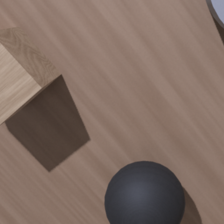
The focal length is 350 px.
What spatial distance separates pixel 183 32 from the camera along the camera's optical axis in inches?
6.47

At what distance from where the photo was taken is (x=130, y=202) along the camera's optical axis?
0.506ft

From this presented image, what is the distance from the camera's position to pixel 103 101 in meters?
0.18

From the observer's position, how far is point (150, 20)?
0.541 ft

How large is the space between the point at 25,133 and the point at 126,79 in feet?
0.21

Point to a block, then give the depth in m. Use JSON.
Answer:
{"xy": [2, 74], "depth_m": 0.151}

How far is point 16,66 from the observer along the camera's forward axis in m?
0.15

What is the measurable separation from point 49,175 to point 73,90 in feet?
0.17

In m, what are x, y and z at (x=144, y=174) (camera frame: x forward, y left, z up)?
(0.160, -0.015, -0.029)

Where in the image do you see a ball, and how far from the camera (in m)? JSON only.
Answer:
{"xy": [144, 195], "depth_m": 0.153}

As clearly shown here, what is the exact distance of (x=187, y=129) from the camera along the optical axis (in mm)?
179

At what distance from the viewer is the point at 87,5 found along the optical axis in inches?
6.57

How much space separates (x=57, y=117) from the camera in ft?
0.61

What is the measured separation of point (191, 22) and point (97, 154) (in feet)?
0.28

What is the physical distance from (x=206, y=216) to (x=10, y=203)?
0.11 meters

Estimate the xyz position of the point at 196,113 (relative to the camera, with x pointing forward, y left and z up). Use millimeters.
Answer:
(175, -43, -1)
